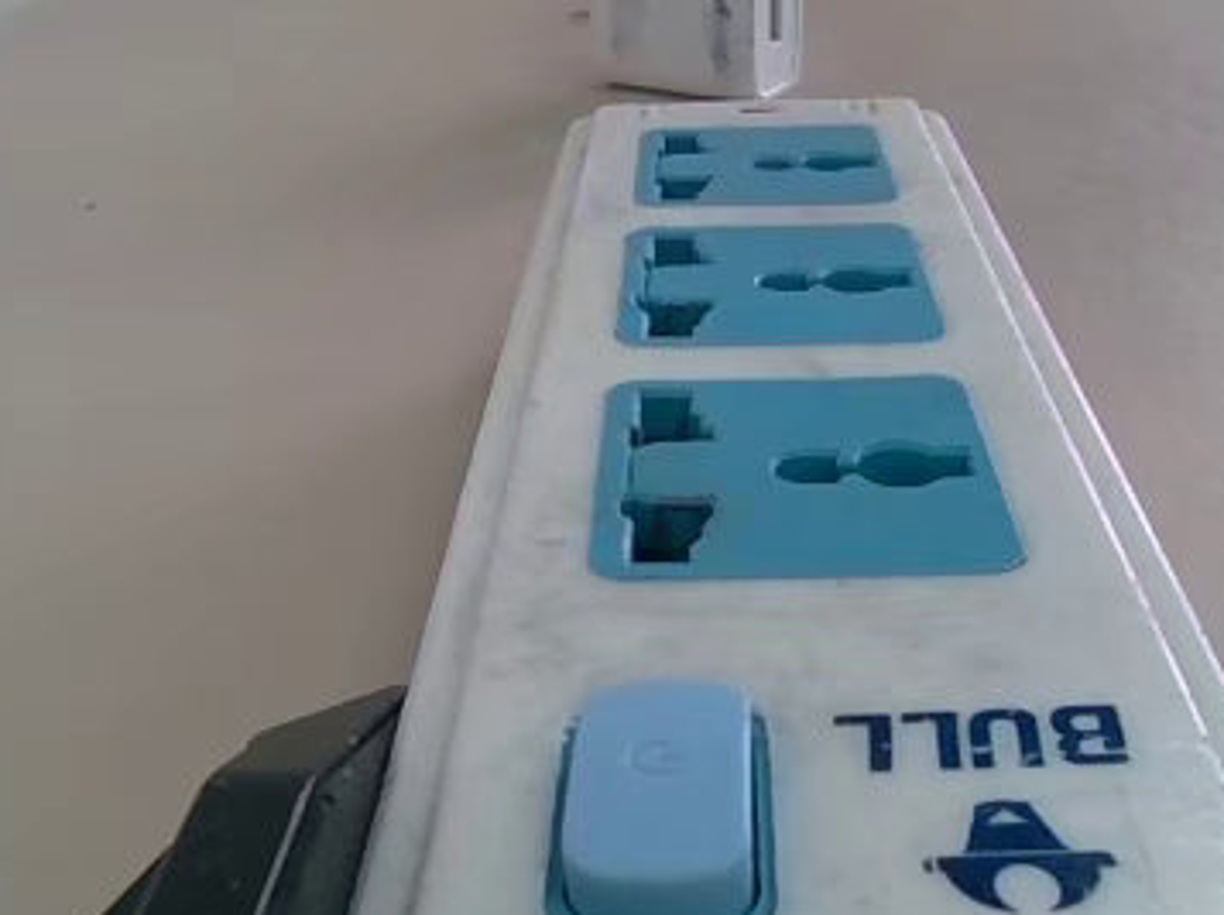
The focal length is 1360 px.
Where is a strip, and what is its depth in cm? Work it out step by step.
Position in the image: (828, 700)
Opposite edges: (368, 851), (1209, 649)
Size in pixels = sqrt((1209 - 368)^2 + (851 - 649)^2) = 865 px
Physical size ≈ 5.5 cm
Distance from the camera = focal length * physical size / size in pixels = 1360 * 5.5 / 865 = 8.6 cm
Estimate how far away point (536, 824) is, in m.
0.078
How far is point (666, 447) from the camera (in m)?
0.118
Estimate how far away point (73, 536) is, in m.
0.171
